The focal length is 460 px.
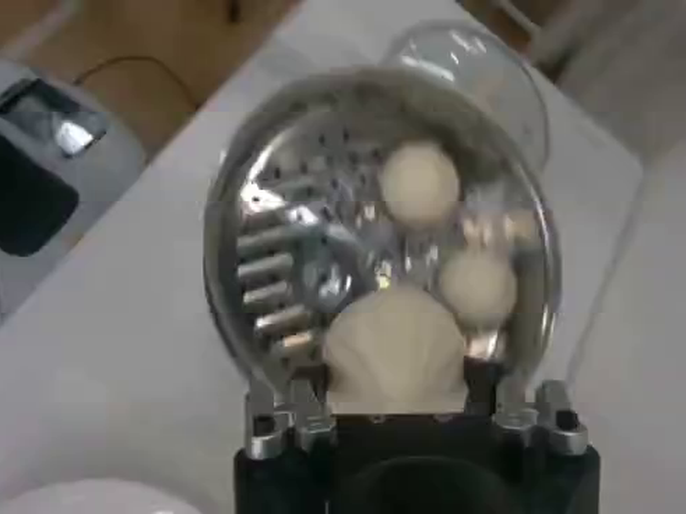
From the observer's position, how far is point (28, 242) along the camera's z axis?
3.087 ft

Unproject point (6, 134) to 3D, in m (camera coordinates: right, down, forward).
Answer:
(-0.661, -0.240, 0.944)

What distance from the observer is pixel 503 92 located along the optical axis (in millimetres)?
691

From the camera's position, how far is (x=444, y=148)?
1.456ft

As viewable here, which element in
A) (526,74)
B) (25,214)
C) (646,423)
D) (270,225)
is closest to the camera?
(270,225)

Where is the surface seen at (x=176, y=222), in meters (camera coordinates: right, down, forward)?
(-0.190, -0.039, 0.539)

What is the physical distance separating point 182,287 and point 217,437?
0.549 ft

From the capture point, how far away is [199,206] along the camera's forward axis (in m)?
0.551

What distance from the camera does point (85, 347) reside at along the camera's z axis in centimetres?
48.3

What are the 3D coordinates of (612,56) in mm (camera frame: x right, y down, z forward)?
(743, -553, 1199)

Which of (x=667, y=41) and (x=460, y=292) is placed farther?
(x=667, y=41)

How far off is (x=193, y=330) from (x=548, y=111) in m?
0.618

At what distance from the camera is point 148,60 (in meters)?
1.390

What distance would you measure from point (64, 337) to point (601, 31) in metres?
1.475

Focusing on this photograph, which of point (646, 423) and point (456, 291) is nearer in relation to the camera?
point (456, 291)

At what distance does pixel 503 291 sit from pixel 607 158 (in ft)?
1.573

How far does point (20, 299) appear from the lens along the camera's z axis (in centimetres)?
93.2

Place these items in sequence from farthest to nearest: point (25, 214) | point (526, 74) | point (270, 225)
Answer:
point (25, 214) → point (526, 74) → point (270, 225)

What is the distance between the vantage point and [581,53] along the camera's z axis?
4.852 feet

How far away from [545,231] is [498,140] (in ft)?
0.299

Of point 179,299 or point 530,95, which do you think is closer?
point 179,299

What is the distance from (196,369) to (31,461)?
0.164 m

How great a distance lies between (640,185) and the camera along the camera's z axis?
726mm
